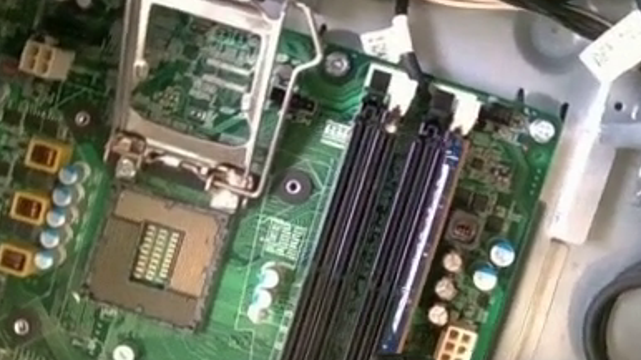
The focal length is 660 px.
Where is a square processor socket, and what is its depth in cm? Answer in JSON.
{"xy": [161, 248], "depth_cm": 22.3}
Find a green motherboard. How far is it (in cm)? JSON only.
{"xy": [44, 289], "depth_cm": 22.5}
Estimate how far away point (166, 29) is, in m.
0.218
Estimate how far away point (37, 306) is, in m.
0.225
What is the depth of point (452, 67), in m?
0.230
